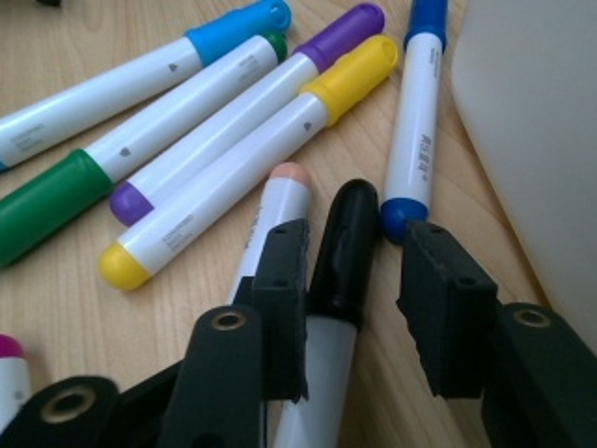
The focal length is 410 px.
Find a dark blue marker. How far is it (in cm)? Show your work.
Position in the image: (415, 120)
Edges: (395, 119), (434, 123)
Apparent size = √((434 - 395)² + (123 - 119)²) = 39 px
Real size ≈ 1.4 cm
Depth = focal length × real size / apparent size = 410 × 1.4 / 39 = 14.7 cm
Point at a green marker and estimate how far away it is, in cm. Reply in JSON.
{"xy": [103, 159], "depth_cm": 13.1}
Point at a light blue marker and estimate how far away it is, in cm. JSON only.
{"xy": [127, 79], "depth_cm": 15.1}
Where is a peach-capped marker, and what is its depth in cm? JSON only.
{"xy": [280, 187], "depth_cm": 12.5}
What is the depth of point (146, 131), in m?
0.139
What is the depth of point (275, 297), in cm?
6.9
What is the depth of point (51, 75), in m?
0.172
